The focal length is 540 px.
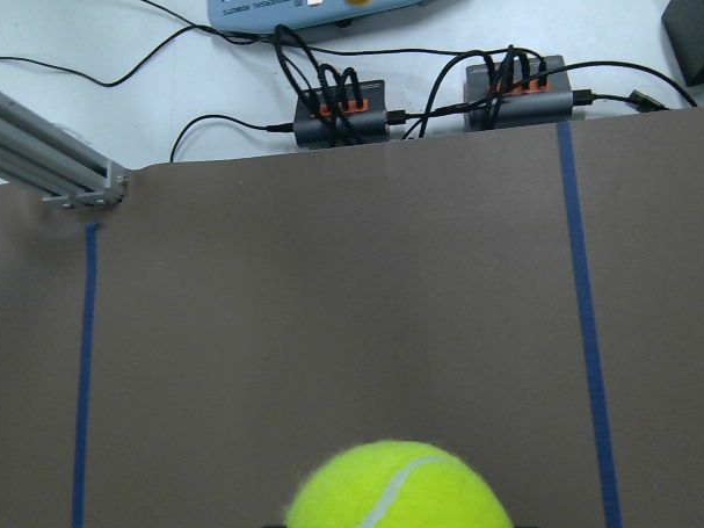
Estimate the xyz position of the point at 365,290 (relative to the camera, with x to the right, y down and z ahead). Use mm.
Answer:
(11, 21, 417)

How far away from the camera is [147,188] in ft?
1.549

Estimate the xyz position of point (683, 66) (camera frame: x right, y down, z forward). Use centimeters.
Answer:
(31.2, -18.6, 49.8)

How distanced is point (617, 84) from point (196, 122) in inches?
17.25

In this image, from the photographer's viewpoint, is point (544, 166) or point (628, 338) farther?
point (544, 166)

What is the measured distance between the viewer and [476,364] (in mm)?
390

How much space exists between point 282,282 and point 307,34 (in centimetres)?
30.8

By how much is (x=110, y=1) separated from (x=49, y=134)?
14.74 inches

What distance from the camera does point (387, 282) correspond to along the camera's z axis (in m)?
0.415

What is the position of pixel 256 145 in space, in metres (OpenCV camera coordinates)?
(-0.103, -0.128, 0.578)

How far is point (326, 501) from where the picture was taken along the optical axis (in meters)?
0.142

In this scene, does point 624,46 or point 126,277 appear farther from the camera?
point 624,46

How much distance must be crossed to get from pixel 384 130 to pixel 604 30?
9.66 inches

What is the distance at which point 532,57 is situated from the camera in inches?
20.71

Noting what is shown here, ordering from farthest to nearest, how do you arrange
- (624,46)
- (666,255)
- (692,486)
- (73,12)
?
1. (73,12)
2. (624,46)
3. (666,255)
4. (692,486)

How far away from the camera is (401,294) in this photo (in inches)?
16.18

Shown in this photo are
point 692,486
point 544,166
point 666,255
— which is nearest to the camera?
point 692,486

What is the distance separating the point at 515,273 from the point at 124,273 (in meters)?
0.324

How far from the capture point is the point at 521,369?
383mm

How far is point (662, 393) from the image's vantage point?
0.362m

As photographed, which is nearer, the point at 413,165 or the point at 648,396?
the point at 648,396

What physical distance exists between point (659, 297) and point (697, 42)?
0.259m

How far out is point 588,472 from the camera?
362mm
